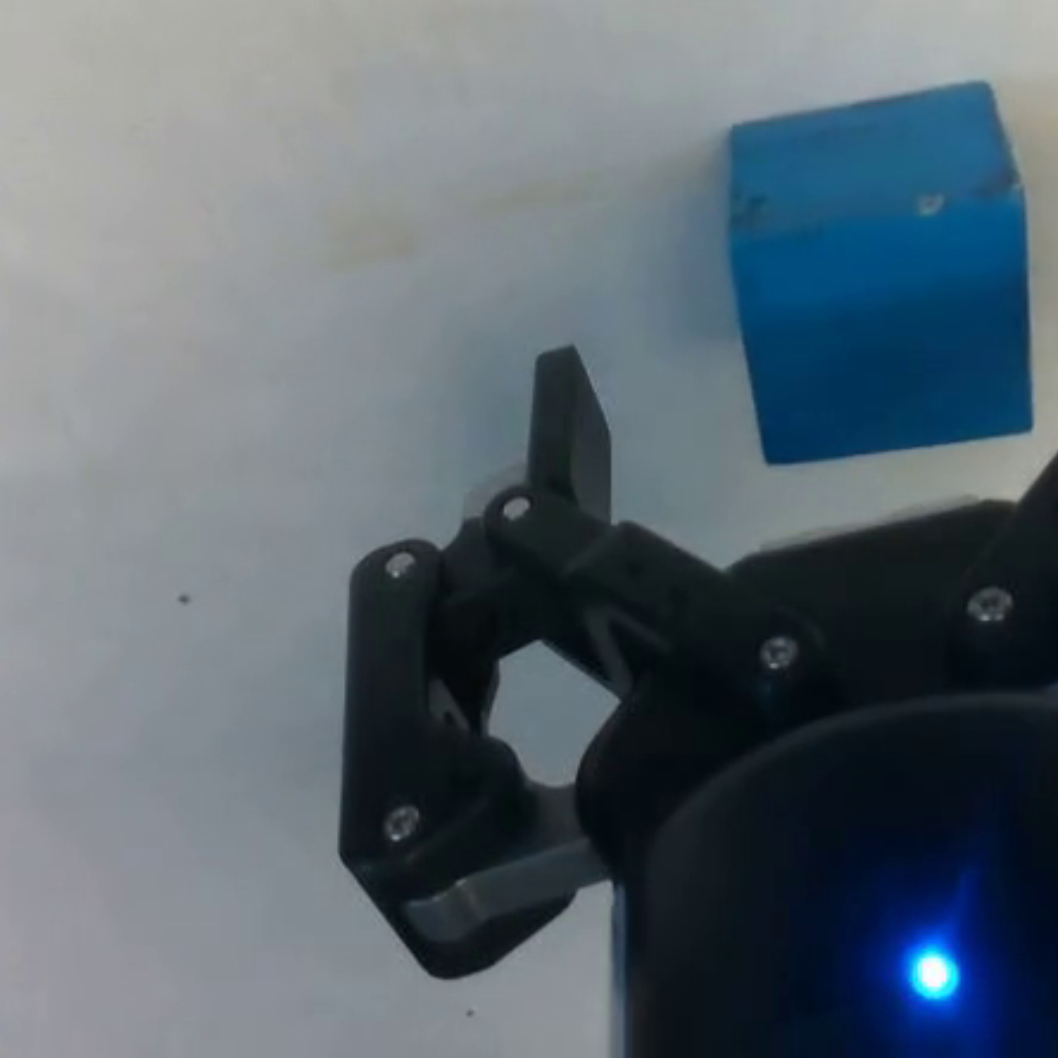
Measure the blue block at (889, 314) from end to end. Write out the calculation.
Actual span ≈ 6.6 cm
Endpoints: (858, 105), (909, 446)
Apparent span = √((909 - 858)² + (446 - 105)²) = 345 px
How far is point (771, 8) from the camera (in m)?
0.269
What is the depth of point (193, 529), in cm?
35.1
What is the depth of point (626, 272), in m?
0.303
